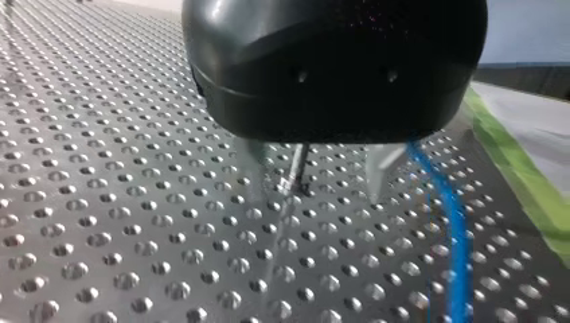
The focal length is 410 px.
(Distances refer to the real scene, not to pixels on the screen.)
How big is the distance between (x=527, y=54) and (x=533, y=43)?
0.159 ft

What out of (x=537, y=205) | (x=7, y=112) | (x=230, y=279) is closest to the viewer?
(x=230, y=279)

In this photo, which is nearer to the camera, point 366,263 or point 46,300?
point 46,300

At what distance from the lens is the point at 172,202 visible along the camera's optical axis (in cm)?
20.8

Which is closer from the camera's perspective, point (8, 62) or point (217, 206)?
point (217, 206)

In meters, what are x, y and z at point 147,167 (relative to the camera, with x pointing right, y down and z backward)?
(-0.080, -0.004, -0.231)

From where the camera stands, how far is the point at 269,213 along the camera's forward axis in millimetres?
214

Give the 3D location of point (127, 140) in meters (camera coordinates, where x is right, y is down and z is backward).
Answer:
(-0.101, -0.021, -0.253)

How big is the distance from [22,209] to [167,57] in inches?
10.98

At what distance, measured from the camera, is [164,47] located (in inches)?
17.88

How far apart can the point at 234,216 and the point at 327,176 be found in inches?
3.05

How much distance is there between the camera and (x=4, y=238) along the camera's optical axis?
165 millimetres

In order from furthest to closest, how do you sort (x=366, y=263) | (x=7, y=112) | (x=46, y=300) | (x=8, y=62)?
(x=8, y=62)
(x=7, y=112)
(x=366, y=263)
(x=46, y=300)

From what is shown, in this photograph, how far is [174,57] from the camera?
1.409 feet

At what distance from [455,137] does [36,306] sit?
338 millimetres

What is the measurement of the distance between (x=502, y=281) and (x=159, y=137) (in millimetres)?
213

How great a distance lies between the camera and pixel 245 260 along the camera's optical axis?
18.0 centimetres

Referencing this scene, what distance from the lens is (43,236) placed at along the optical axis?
170mm

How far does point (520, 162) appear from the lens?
0.35 m

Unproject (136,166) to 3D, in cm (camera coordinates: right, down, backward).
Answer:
(-8.6, -0.4, -23.0)

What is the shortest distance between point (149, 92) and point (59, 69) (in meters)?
0.08

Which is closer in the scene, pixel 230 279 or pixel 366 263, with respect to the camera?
pixel 230 279

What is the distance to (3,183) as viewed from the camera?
19.4 cm
